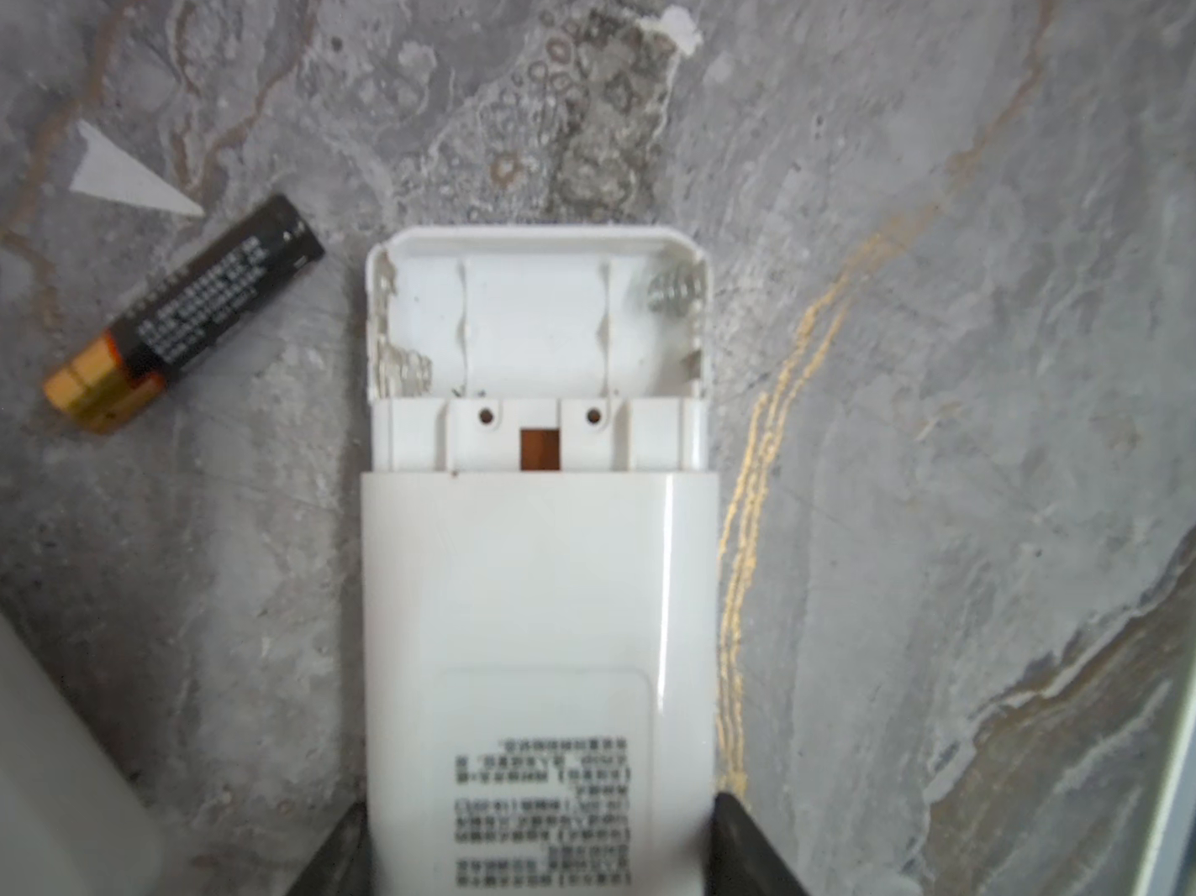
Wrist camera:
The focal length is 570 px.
the battery located at [159, 337] measured length ... 1.7 in.
